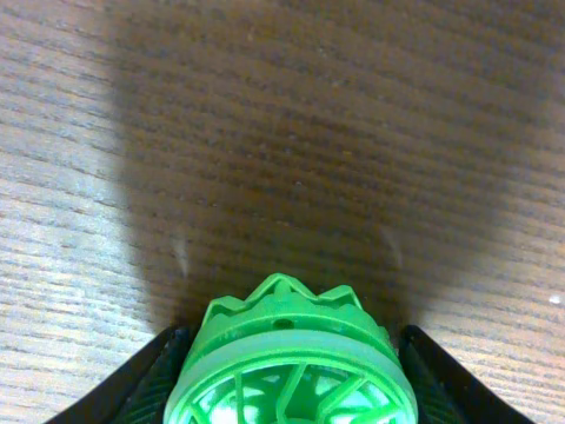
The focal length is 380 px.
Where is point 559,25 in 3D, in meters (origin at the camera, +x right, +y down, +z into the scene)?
(0.050, -0.033, 0.067)

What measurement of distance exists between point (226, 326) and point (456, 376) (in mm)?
44

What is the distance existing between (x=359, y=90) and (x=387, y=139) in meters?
0.011

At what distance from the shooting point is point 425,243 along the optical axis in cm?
8.6

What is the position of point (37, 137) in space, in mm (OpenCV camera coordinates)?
(-48, -14, 74)

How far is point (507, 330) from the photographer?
97 millimetres

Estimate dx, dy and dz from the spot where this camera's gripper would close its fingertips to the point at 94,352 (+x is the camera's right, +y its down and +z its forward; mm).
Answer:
(-48, 2, 2)

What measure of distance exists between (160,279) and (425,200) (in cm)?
6.2

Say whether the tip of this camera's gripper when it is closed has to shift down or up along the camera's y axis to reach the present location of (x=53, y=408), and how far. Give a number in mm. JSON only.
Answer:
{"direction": "down", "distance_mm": 20}

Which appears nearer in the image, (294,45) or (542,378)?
(294,45)

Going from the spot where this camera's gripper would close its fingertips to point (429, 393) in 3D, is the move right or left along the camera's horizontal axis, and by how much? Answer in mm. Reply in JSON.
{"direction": "right", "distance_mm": 28}

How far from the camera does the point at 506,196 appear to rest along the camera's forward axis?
0.081m

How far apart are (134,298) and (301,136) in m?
0.055

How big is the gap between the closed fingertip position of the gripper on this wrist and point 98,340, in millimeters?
46

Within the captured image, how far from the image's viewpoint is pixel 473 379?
66 mm

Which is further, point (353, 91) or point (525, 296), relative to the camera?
point (525, 296)

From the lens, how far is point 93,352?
0.097 meters

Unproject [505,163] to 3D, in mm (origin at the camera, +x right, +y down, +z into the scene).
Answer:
(46, -10, 78)

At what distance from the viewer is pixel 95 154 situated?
0.248ft

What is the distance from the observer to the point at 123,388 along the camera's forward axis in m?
0.064

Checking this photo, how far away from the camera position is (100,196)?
0.260 feet

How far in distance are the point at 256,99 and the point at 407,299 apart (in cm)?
5.9

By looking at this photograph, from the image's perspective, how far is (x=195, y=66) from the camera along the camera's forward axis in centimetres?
6.9

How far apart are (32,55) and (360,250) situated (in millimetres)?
74
